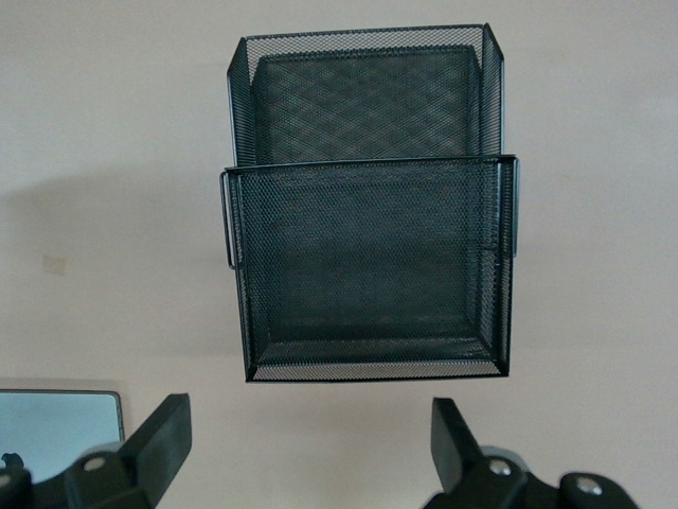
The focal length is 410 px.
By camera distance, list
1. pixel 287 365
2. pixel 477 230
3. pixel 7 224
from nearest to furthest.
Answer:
1. pixel 287 365
2. pixel 477 230
3. pixel 7 224

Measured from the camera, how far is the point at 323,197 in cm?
50.2

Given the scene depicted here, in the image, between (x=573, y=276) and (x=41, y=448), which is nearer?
(x=573, y=276)

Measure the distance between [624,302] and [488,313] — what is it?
22.8 cm

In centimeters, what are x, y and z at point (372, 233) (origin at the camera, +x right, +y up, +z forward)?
(3.8, 2.7, 50.7)

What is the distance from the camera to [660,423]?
535 mm

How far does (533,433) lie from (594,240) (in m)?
0.266

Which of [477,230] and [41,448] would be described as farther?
[41,448]

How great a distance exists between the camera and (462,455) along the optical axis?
11.4cm

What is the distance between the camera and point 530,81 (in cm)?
47.3

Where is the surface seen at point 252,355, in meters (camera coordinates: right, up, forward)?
(-0.088, -0.098, 0.404)

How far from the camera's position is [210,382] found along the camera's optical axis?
0.552 metres

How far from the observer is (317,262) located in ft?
1.689

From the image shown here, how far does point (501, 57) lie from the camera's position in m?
0.357

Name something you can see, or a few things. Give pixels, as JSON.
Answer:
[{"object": "black two-tier mesh basket", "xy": [371, 265]}]

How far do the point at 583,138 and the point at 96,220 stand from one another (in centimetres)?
60.7

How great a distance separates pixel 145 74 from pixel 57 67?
0.108 m

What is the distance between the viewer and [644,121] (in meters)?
0.475
